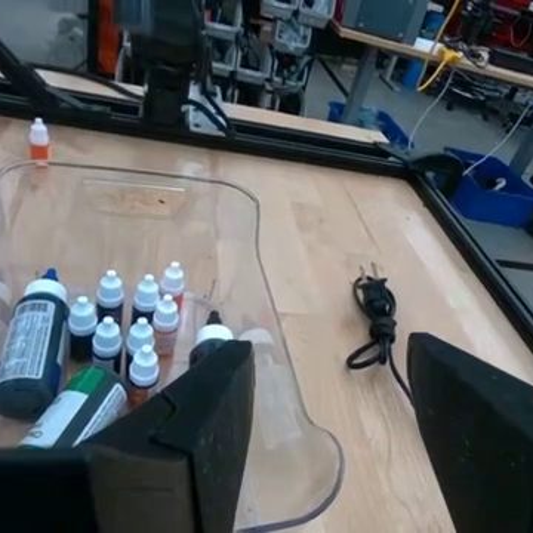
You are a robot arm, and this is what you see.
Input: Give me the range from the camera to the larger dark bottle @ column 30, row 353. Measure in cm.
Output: 27.9
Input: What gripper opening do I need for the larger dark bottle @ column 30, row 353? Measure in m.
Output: 0.036
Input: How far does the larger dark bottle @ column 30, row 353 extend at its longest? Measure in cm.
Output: 9.5
